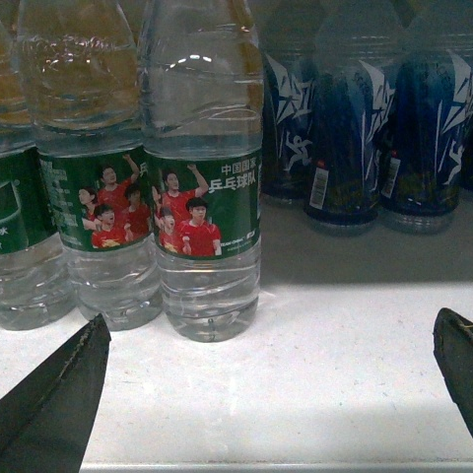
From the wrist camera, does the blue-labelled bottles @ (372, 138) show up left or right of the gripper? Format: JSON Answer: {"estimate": "right"}
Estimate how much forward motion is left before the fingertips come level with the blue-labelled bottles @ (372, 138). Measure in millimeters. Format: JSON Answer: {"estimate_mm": 246}
